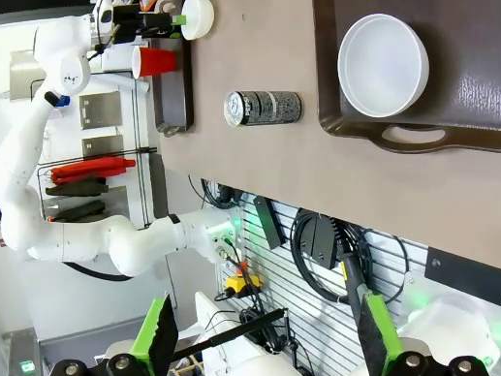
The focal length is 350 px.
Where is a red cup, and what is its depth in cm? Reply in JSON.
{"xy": [148, 62], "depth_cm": 84.4}
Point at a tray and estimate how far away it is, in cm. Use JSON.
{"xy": [463, 11], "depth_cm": 28.2}
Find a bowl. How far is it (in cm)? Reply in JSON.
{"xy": [198, 11], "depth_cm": 65.9}
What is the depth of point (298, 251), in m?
0.833
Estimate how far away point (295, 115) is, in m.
0.531
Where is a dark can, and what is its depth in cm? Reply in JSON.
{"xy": [245, 108], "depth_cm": 47.4}
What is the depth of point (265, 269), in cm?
101.8
